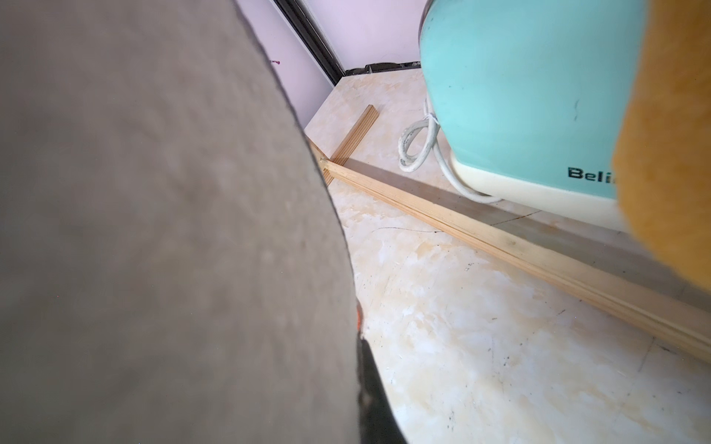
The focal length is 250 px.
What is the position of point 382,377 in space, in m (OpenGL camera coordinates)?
(0.035, -0.148, -0.241)

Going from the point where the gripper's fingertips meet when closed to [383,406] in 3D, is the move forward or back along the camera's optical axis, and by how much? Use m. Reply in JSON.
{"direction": "back", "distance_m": 0.030}

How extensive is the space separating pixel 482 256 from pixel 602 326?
88 mm

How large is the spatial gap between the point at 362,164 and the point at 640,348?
0.347m

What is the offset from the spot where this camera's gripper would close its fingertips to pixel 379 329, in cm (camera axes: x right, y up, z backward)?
(3.4, -6.5, -17.1)

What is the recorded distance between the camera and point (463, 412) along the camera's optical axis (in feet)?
0.634

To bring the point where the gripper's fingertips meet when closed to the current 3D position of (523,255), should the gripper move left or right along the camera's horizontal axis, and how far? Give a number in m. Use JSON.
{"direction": "right", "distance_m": 0.136}

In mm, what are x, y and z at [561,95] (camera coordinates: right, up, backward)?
(122, 62, -141)

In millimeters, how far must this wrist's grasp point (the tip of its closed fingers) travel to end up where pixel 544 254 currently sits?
167

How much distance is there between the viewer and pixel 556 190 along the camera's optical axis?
0.641 feet

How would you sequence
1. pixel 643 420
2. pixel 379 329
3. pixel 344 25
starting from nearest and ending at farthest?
pixel 643 420, pixel 379 329, pixel 344 25

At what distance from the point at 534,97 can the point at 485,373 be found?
19.0 centimetres

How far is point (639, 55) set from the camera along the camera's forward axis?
0.108 metres

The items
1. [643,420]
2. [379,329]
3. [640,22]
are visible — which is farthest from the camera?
[379,329]

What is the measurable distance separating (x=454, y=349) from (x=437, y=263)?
0.077m

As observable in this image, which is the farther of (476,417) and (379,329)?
(379,329)

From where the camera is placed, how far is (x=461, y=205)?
0.276 m

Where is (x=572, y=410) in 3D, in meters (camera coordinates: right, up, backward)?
(0.147, -0.119, -0.162)

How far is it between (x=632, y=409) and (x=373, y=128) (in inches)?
16.26

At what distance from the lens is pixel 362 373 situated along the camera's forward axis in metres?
0.073

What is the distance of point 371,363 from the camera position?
7.8 cm

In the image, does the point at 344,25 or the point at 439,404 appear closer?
the point at 439,404

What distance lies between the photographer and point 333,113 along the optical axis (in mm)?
584

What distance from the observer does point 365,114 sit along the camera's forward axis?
1.472ft

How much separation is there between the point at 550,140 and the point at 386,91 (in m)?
0.370

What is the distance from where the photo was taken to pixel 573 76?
0.425 ft

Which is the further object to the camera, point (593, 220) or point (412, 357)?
point (412, 357)
